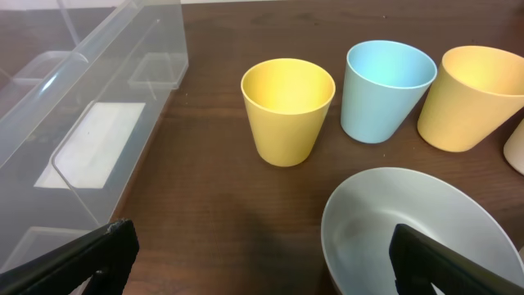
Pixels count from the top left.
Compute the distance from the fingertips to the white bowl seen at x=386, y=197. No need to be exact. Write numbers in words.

sixteen centimetres

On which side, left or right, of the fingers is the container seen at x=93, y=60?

left

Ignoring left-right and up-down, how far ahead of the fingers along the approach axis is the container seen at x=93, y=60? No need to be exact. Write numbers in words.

ten centimetres

